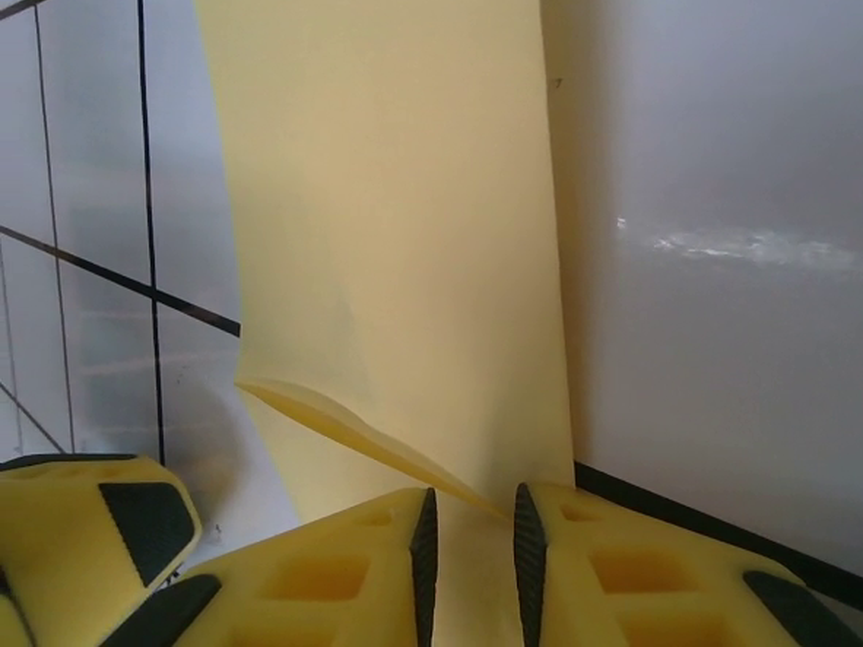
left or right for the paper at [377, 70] left
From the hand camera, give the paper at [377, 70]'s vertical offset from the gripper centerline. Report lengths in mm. up 64
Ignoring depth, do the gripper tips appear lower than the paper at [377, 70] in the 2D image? yes
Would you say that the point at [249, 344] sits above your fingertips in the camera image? yes
